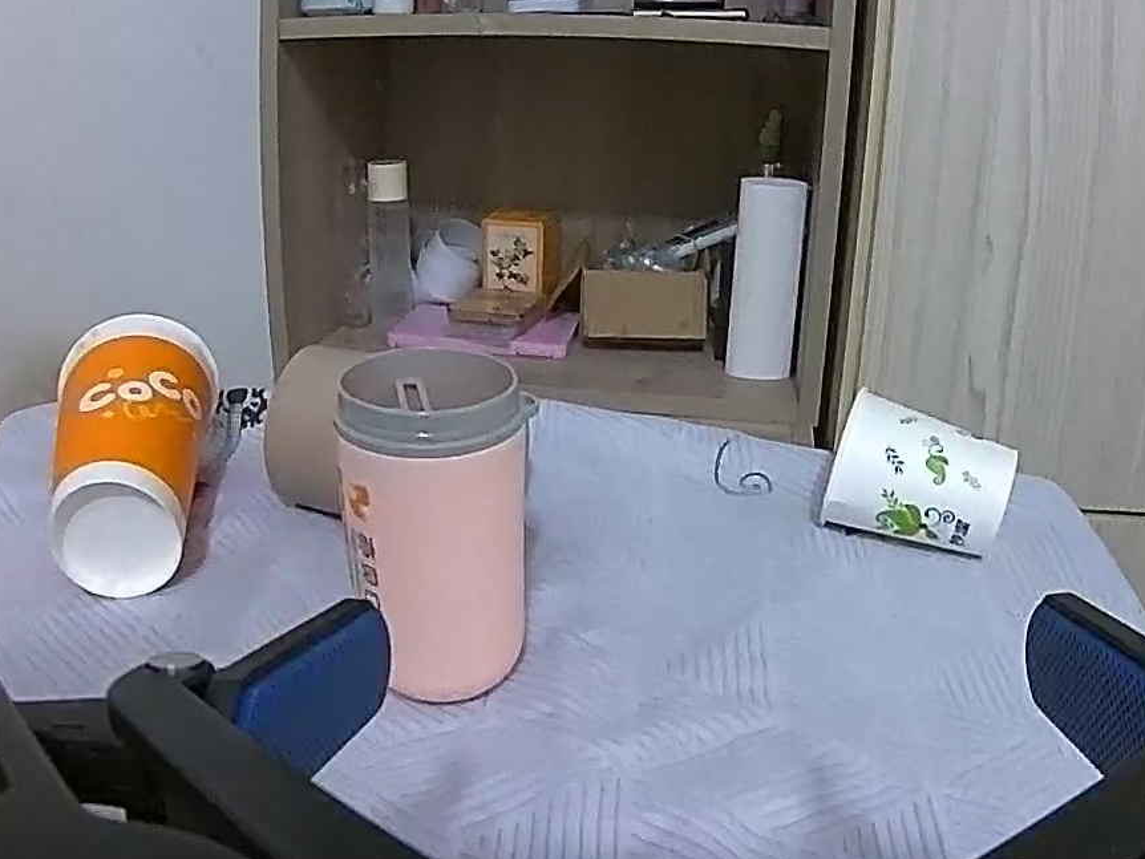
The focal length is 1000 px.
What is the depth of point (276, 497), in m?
0.437
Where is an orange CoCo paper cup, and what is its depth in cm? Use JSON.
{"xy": [136, 377], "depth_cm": 39.3}
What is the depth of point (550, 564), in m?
0.408
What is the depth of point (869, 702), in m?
0.337
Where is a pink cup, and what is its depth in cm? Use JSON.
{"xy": [432, 425], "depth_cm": 28.0}
